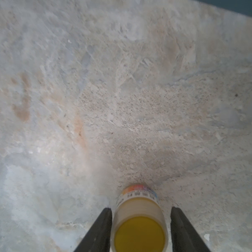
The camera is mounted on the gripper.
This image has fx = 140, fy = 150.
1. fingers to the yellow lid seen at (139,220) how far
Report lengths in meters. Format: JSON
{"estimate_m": 0.018}
